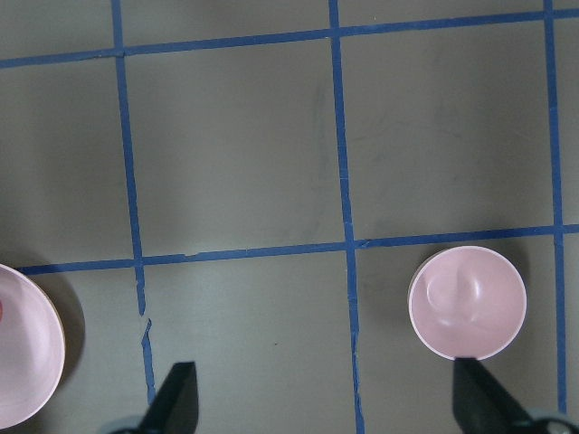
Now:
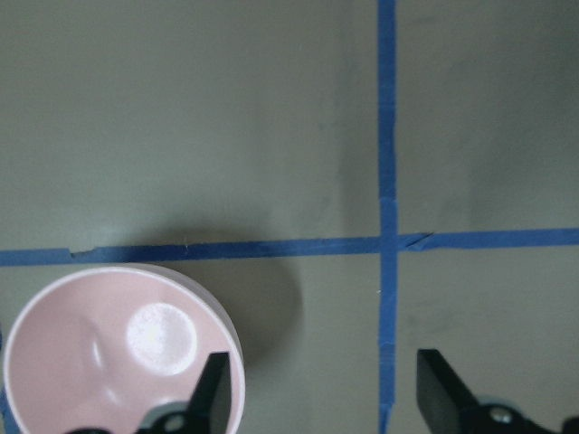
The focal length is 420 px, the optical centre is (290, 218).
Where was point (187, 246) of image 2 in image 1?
[247, 251]
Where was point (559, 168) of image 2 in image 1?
[431, 204]
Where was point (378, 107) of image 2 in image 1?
[340, 177]
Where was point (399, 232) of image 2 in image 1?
[354, 239]
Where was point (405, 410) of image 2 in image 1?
[364, 335]
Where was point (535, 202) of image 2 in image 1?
[421, 221]
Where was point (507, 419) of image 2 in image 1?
on the gripper
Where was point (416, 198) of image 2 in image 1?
[362, 221]
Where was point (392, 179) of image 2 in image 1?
[349, 212]
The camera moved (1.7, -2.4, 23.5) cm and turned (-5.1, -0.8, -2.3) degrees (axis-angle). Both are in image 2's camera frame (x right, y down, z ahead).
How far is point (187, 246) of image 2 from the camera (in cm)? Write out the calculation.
Same point in image 1: (247, 251)
Lens distortion: small
With the camera's turn undone = (247, 251) rotated by (5.1, 0.8, 2.3) degrees = (252, 212)
Parallax in x = 252 - 187 = 65 px
Pixels from centre = 252 - 290 = -38 px
Depth = (focal length · move right - pixels from centre · move ahead) / parallax = (420 · 1.7 - (-38) · 23.5) / 65 = (714 - (-893)) / 65 = 1607 / 65 = 24.7 cm
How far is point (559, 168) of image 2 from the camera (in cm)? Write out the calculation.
Same point in image 1: (431, 204)
Lens distortion: small
With the camera's turn undone = (431, 204) rotated by (5.1, 0.8, 2.3) degrees = (440, 172)
Parallax in x = 440 - 559 = -119 px
Pixels from centre = 440 - 290 = 150 px
Depth = (focal length · move right - pixels from centre · move ahead) / parallax = (420 · 1.7 - 150 · 23.5) / (-119) = (714 - 3525) / (-119) = -2811 / (-119) = 23.6 cm
